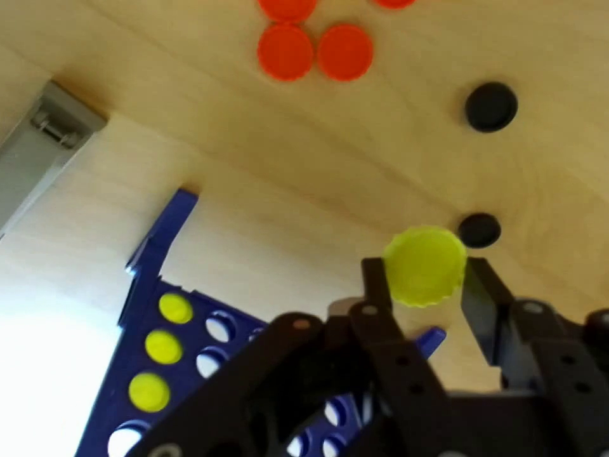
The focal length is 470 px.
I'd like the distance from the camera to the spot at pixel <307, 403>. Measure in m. 0.119 m
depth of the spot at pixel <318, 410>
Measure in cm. 12.2 cm
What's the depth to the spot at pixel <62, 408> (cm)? 55.7 cm
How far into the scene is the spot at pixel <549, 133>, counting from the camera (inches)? 11.6 in
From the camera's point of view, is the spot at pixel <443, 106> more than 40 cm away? nope
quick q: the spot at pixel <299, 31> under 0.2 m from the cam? nope
